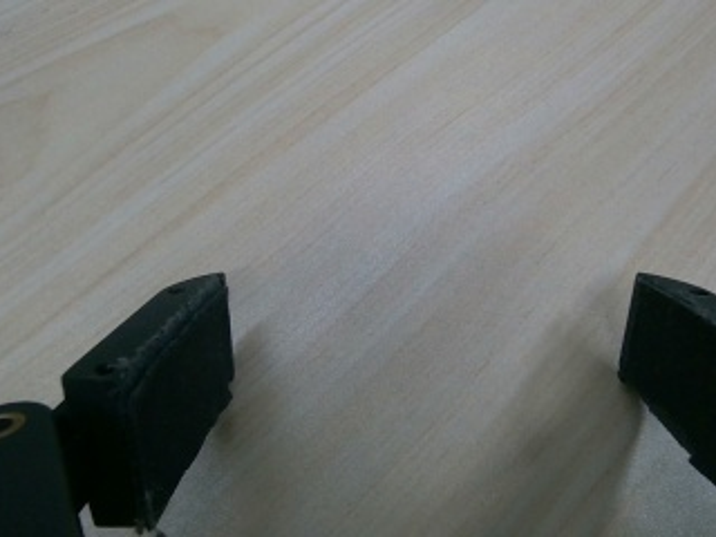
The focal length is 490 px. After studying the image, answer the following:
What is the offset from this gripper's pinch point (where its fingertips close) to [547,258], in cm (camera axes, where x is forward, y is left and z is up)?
(0.1, -2.9, 1.0)

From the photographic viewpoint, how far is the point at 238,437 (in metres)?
0.101

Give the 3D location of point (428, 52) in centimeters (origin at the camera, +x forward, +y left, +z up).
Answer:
(14.5, -2.1, 6.5)

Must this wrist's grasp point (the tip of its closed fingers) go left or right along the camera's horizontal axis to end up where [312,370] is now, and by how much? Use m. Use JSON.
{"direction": "left", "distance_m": 0.026}

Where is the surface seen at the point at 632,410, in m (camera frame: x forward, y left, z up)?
(0.098, -0.057, -0.030)

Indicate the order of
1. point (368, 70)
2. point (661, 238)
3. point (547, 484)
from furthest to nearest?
point (368, 70)
point (661, 238)
point (547, 484)

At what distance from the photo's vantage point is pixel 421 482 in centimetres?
9.5

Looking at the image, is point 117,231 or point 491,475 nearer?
point 491,475

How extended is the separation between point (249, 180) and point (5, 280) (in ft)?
0.206

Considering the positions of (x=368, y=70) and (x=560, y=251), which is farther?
(x=368, y=70)

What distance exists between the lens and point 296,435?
10.1 cm

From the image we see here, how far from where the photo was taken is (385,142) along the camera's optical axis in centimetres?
13.1

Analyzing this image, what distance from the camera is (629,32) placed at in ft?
0.474

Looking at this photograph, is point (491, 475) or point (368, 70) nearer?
point (491, 475)

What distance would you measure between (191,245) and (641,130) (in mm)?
123

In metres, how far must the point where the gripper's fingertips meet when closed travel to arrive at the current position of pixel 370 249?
0.018

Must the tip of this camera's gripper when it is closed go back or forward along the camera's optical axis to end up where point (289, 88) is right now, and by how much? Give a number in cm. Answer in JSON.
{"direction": "forward", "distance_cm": 2.9}

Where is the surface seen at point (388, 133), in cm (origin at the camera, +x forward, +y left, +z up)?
(13.3, -0.8, 3.7)

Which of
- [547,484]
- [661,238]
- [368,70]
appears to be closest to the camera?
[547,484]

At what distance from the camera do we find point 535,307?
10.9 centimetres

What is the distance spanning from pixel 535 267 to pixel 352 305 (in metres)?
0.044

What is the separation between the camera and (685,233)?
0.114m

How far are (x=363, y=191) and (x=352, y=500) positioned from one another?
72 mm

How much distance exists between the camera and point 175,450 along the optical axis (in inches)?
2.84

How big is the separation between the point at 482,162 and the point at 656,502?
8.6cm

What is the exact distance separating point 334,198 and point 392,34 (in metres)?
0.062

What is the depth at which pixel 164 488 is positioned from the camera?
0.227 ft
